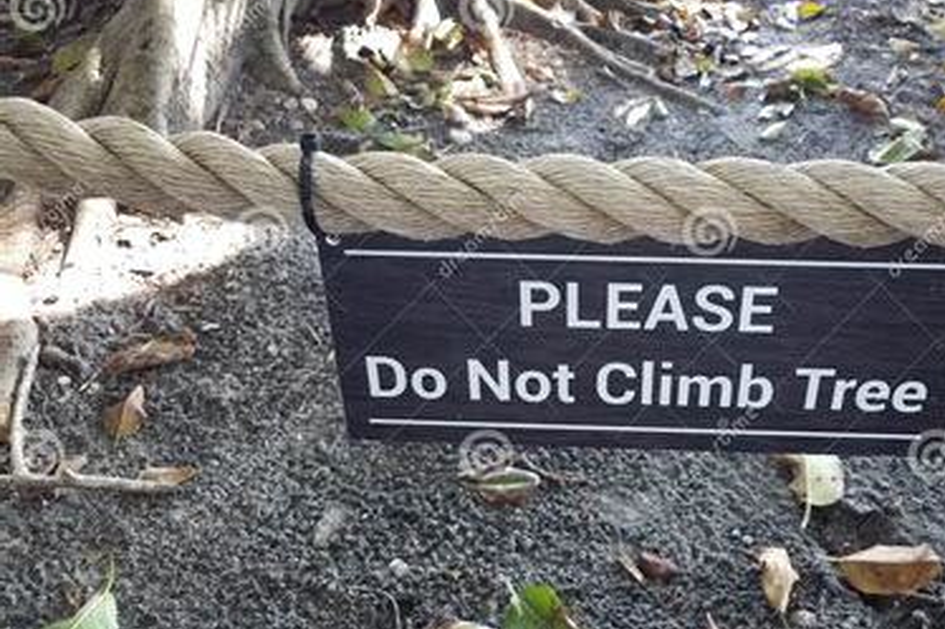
Input: How far are the black sign seen at (x=650, y=342) and the dry brown leaf seen at (x=890, y=569) from each other?
Output: About 0.460 m.
Input: narrower than 0.01 m, the dry brown leaf seen at (x=890, y=569)? Write 1 for yes and 0 for no.
Output: 0
Input: Camera-wise, the black sign or the dry brown leaf seen at (x=890, y=569), which is closer?
Output: The black sign, it seems.
